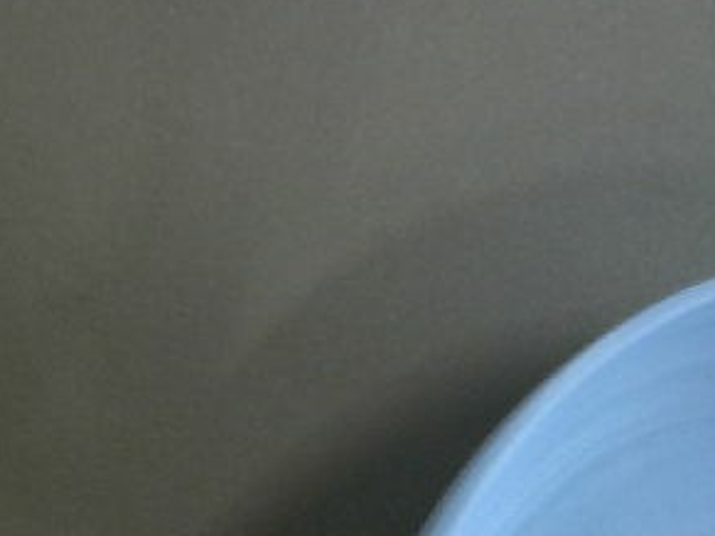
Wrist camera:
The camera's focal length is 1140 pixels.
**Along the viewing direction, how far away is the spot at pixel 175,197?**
Approx. 18cm

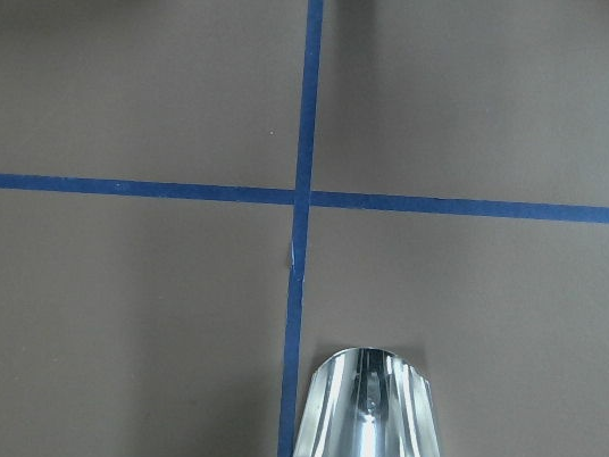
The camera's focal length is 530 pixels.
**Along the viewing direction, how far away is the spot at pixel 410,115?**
Approx. 34cm

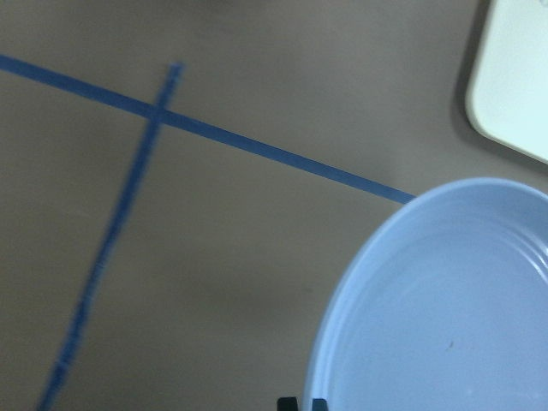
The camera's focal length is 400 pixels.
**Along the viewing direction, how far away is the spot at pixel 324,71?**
Approx. 30cm

